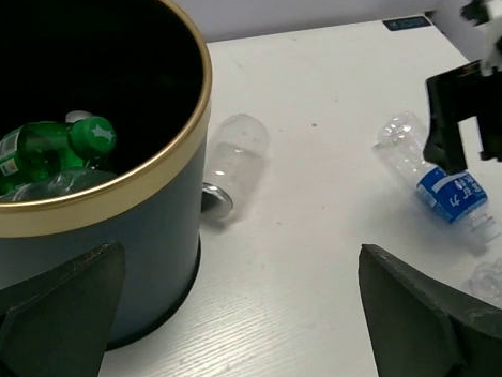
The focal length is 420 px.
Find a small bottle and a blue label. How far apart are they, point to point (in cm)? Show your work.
Small bottle: at (239, 144), depth: about 51.5 cm
Blue label: at (453, 196), depth: about 54.1 cm
Gap in the image plane: about 28.3 cm
Depth gap = 54.1 - 51.5 = 2.6 cm
Straight-line distance = sqrt(gap in the image plane^2 + depth gap^2) = sqrt(28.3^2 + 2.6^2) = 28.4 cm
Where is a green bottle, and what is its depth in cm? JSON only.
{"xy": [40, 149], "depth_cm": 33.2}
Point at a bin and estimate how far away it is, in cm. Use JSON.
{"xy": [32, 41], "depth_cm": 35.0}
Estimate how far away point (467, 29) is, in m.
0.843
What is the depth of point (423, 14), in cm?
88.1
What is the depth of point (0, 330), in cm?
7.9
